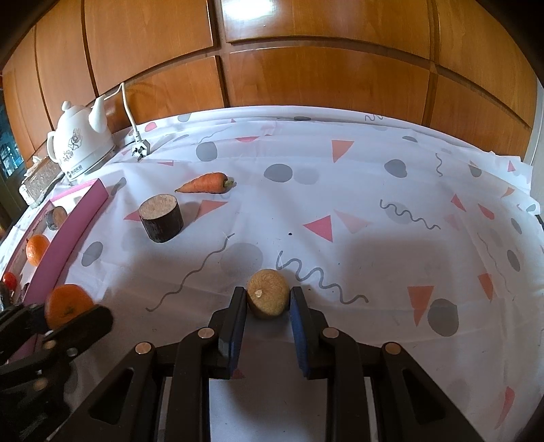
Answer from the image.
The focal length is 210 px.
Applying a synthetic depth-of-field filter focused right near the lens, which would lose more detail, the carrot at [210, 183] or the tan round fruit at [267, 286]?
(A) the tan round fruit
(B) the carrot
B
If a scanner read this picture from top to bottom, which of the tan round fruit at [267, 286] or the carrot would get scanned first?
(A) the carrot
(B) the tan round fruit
A
